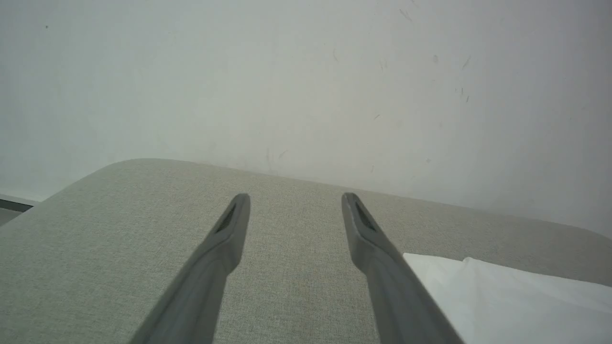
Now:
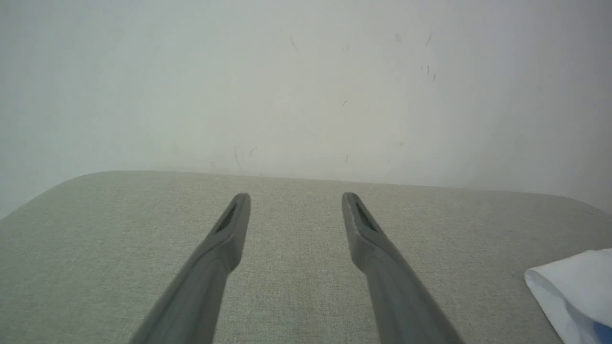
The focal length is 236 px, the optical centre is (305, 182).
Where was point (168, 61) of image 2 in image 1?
[217, 63]
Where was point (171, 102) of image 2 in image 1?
[215, 101]
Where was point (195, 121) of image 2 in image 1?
[234, 120]
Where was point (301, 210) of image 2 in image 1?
[331, 214]
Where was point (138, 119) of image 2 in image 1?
[182, 113]
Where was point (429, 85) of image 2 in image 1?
[461, 107]
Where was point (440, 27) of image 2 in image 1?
[477, 54]
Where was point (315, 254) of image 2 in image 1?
[344, 254]
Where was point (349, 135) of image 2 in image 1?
[377, 148]
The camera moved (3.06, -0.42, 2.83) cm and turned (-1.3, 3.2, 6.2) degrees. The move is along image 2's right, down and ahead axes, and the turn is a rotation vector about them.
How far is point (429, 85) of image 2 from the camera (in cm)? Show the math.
Same point in image 1: (461, 107)
Lens distortion: small
Without the rotation = (461, 107) rotated by (1.3, -3.2, -6.2) degrees = (435, 88)
Parallax in x = 435 - 429 = 6 px, too small to triangulate
Depth ≈ 52.3 cm
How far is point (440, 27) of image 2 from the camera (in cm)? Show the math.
Same point in image 1: (477, 54)
Lens distortion: too large to triangulate
Depth ≈ 47.8 cm
